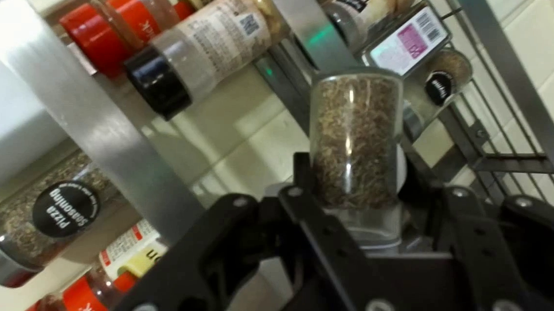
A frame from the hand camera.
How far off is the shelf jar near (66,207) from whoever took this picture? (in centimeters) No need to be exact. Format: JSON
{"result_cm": 19}

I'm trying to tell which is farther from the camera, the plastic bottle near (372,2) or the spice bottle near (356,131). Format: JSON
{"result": "plastic bottle"}

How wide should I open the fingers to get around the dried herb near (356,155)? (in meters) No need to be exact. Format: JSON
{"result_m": 0.04}

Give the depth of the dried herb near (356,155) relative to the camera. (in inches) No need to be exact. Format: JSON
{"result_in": 6}

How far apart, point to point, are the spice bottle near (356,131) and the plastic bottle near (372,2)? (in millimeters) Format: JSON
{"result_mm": 167}

